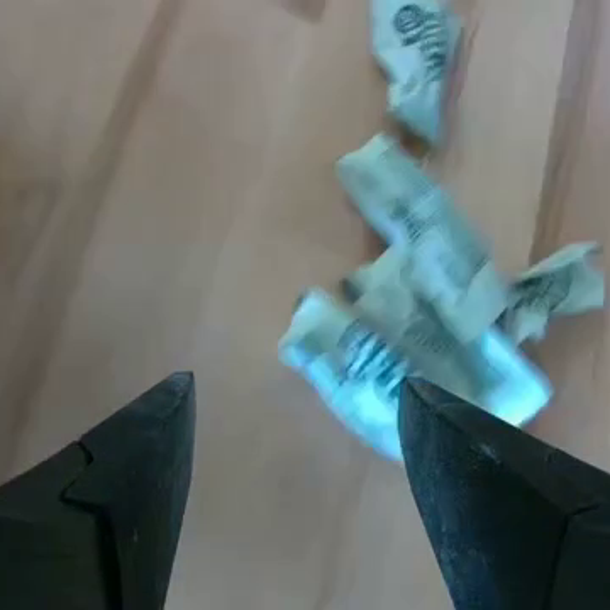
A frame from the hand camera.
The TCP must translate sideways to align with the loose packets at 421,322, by 3.4 centimetres to the right.
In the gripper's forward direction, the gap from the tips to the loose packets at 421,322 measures 4.1 centimetres.
